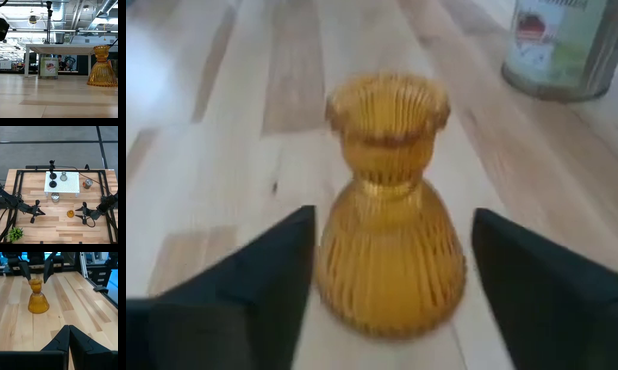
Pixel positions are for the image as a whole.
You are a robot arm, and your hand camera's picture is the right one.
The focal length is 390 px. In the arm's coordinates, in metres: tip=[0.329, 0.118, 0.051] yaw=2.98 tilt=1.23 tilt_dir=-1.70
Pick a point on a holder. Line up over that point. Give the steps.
Holder: at (388, 221)
Spot straight below the gripper: (401, 310)
Error right in the picture ≈ -0.003 m
Error up in the picture ≈ 0.014 m
Picture right, in the arm's axes = (cos(yaw), sin(yaw)) = (cos(2.98), sin(2.98)) = (-0.987, 0.161)
Picture up, in the arm's axes = (-sin(yaw), cos(yaw)) = (-0.161, -0.987)
Move = error right · picture right + error up · picture up = -0.003 · (-0.987, 0.161) + 0.014 · (-0.161, -0.987) = (0.001, -0.014) m
New position = tip + move = (0.329, 0.118) + (0.001, -0.014) = (0.330, 0.104) m
Distance to move = √(0.001² + (-0.014)²) = 0.014 m
Lined up already (within 0.02 m)? 0.014 < 0.02, so yes
